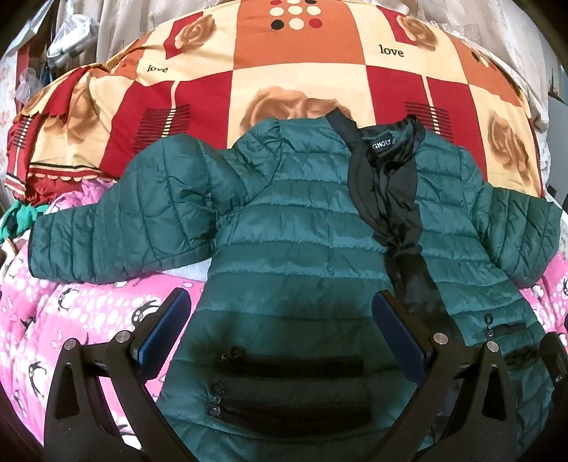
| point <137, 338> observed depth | 6 centimetres |
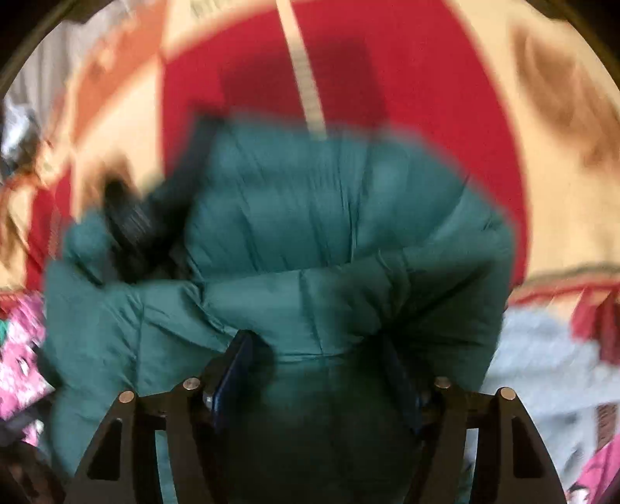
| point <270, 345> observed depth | 11 centimetres |
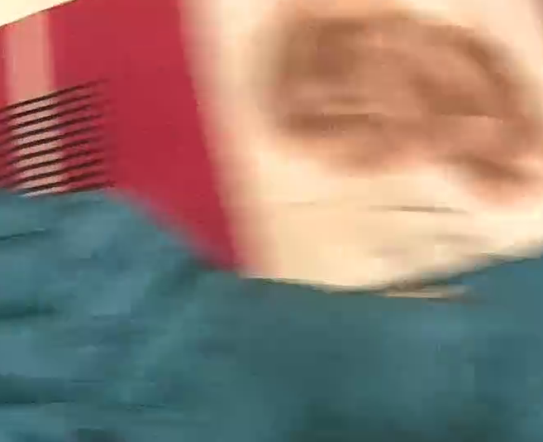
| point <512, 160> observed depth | 32 centimetres |
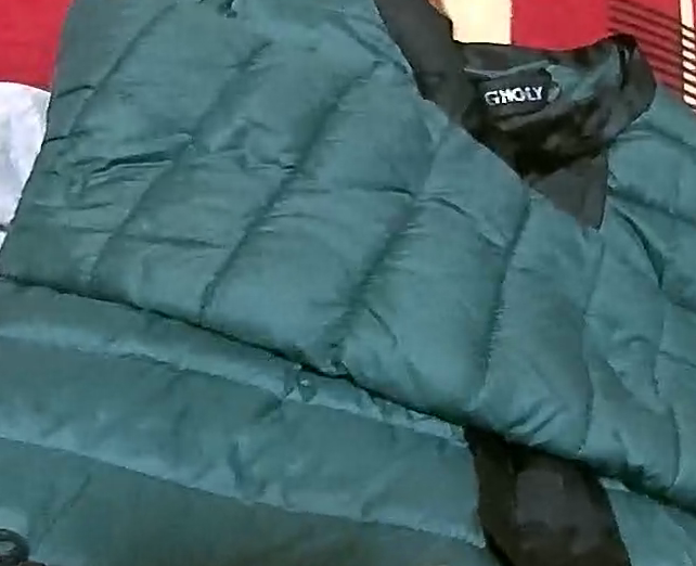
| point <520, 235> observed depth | 30 centimetres |
